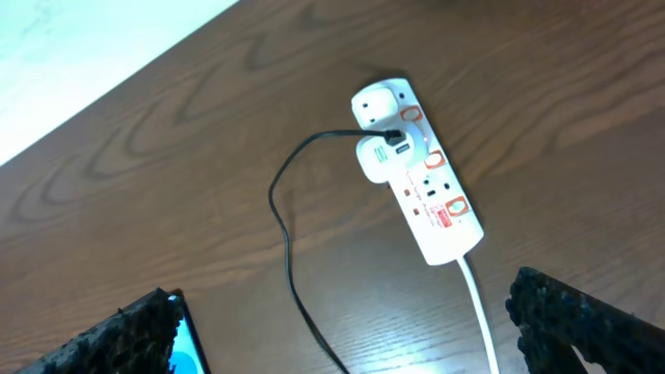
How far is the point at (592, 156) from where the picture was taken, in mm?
around 331 millimeters

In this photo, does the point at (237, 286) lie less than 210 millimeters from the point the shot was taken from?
nope

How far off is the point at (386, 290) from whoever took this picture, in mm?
around 390 millimeters

